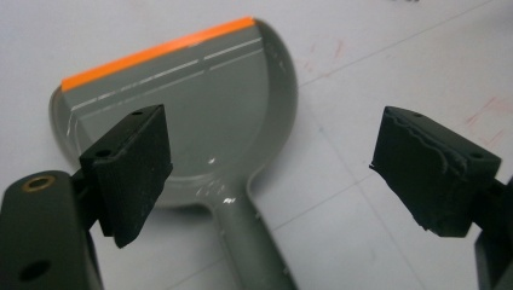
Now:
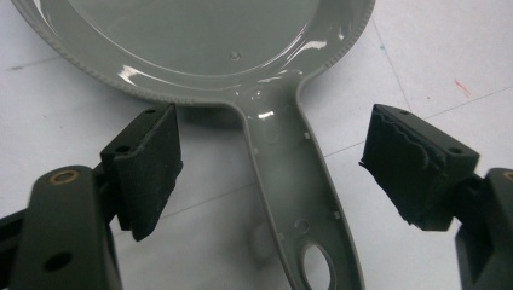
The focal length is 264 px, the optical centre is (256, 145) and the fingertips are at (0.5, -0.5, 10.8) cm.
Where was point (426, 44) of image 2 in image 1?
[355, 120]
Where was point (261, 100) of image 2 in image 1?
[225, 192]
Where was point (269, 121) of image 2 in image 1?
[234, 205]
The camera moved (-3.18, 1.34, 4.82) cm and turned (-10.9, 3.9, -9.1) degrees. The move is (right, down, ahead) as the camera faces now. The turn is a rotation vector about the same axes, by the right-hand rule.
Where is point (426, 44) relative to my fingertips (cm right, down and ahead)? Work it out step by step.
Match in image 1: (355, 120)
Lens distortion: small
Without the rotation = (355, 120) rotated by (10.9, -3.9, 9.1) degrees = (344, 84)
Shift in x = 344 - 426 = -82 px
Pixels from centre = 344 - 256 = 88 px
Depth = (focal length * move right - pixels from centre * move ahead) / shift = (264 * (-3.18) - 88 * 4.82) / (-82) = (-839.52 - 424.16) / (-82) = -1263.68 / (-82) = 15.4 cm
Right of the camera = (x - centre x) * depth / focal length = (426 - 256) * 15.4 / 264 = 9.9 cm
Down from the camera = (y - centre y) * depth / focal length = (44 - 145) * 15.4 / 264 = -5.9 cm
From the fingertips = (right, down, depth) - fingertips = (9.9, -5.9, 15.4) - (0.5, -0.5, 10.8) = (9.4, -5.4, 4.6) cm
Between the fingers? no
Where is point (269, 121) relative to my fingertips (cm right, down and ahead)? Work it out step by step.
Match in image 1: (234, 205)
Lens distortion: small
Without the rotation = (234, 205) rotated by (10.9, -3.9, 9.1) degrees = (211, 149)
Shift in x = 211 - 269 = -58 px
Pixels from centre = 211 - 256 = -45 px
Depth = (focal length * move right - pixels from centre * move ahead) / shift = (264 * (-3.18) - (-45) * 4.82) / (-58) = (-839.52 - (-216.9)) / (-58) = -622.62 / (-58) = 10.7 cm
Right of the camera = (x - centre x) * depth / focal length = (269 - 256) * 10.7 / 264 = 0.5 cm
Down from the camera = (y - centre y) * depth / focal length = (121 - 145) * 10.7 / 264 = -1.0 cm
From the fingertips = (right, down, depth) - fingertips = (0.5, -1.0, 10.7) - (0.5, -0.5, 10.8) = (0.0, -0.5, -0.1) cm
Between the fingers? yes
